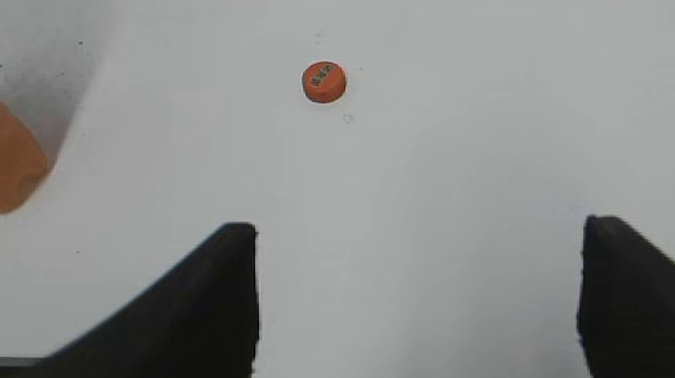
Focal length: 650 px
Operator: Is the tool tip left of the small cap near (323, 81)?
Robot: Nope.
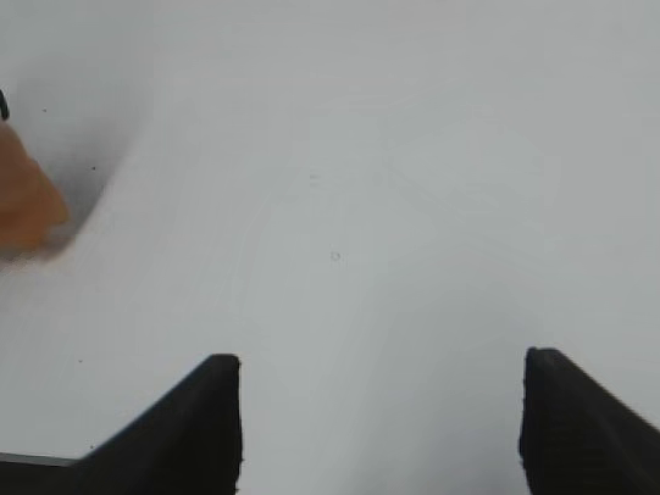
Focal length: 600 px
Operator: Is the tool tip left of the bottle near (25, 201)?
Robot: Nope.
